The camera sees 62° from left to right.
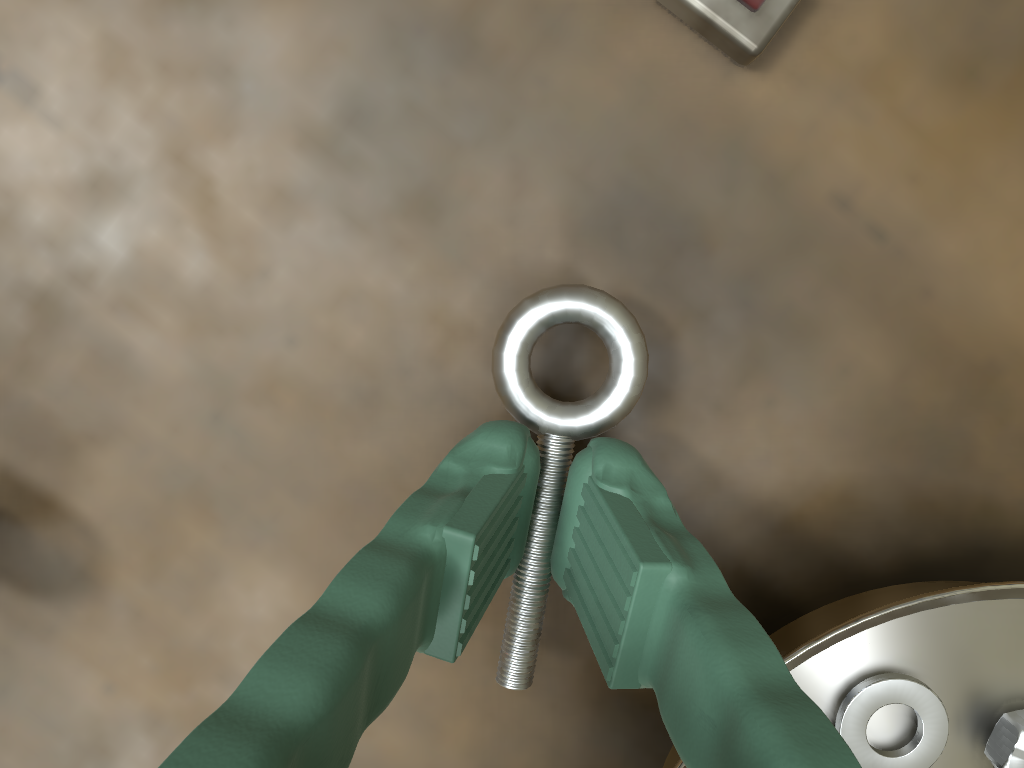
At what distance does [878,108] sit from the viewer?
0.606 feet

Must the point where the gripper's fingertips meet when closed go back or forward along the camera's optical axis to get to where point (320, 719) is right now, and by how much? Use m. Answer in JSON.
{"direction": "back", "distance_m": 0.077}

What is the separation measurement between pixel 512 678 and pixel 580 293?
0.080 metres

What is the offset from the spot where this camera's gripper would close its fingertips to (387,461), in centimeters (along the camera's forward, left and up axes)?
(1.9, 3.6, 0.6)

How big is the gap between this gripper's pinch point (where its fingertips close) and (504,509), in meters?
0.030

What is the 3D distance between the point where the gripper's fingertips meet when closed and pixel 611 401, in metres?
0.025

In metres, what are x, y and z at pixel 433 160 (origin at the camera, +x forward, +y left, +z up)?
(0.186, 0.017, 0.049)

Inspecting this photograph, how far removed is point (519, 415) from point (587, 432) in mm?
14

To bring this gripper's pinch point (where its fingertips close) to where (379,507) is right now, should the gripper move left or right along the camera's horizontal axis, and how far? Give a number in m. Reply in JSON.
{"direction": "left", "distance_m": 0.038}

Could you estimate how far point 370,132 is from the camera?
186mm

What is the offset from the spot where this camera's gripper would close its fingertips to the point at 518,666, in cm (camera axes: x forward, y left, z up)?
(-0.1, 0.6, -3.5)

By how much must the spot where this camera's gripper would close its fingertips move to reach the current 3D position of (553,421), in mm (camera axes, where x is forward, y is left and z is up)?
(-7, -1, 16)

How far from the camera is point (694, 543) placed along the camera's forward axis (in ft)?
0.475

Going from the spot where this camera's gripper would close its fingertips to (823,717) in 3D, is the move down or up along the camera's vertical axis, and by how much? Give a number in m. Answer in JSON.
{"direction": "down", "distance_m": 0.019}

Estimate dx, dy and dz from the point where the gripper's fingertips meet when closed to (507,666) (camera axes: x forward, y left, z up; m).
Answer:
(0.001, 0.008, -0.035)

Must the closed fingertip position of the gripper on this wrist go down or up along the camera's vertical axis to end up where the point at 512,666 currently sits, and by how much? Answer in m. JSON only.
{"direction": "down", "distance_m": 0.035}

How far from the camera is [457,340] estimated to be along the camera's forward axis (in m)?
0.191

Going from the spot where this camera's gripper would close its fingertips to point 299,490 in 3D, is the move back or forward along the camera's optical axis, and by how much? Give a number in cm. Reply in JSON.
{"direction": "forward", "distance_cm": 2.0}

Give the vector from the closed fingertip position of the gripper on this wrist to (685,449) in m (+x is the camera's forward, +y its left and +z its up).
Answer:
(0.019, -0.033, 0.009)

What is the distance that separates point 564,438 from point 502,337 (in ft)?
0.078
